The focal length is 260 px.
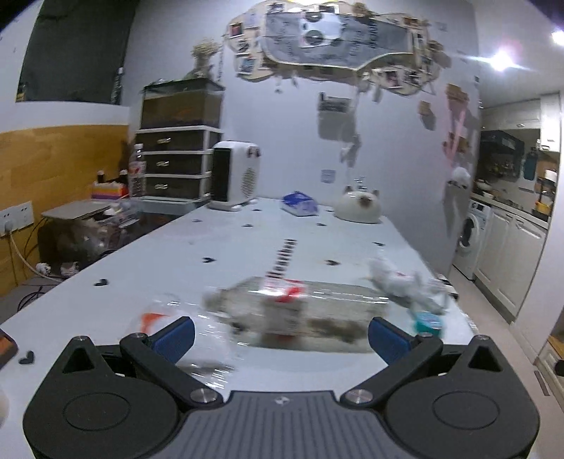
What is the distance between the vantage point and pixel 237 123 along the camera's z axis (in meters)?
1.022

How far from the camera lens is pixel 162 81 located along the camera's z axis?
82.0 cm

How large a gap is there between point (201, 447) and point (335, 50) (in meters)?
1.196

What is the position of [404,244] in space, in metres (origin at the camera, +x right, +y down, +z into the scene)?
(0.362, -0.039, 0.717)

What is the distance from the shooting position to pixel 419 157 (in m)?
0.941

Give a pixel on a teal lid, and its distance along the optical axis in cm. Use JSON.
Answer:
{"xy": [428, 321], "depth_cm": 33.4}

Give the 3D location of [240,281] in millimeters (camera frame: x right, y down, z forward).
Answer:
(-69, 39, 439)

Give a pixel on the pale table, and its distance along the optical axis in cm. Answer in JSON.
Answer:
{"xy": [228, 247], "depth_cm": 57.1}

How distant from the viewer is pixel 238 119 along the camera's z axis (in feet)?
3.323

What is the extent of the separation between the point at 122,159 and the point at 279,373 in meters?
1.306

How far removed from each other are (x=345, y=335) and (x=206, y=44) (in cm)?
114.8

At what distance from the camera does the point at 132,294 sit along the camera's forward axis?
35.6cm

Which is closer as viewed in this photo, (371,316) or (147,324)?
(147,324)

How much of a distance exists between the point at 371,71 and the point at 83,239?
1.252 meters

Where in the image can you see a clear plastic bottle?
(300, 313)

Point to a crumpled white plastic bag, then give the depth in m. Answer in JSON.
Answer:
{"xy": [398, 282], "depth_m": 0.403}

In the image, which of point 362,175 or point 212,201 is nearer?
point 212,201

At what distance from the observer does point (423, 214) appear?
1.024 meters

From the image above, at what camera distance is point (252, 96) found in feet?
3.171

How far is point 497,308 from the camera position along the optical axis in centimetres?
175.1

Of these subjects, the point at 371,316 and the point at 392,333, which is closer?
the point at 392,333
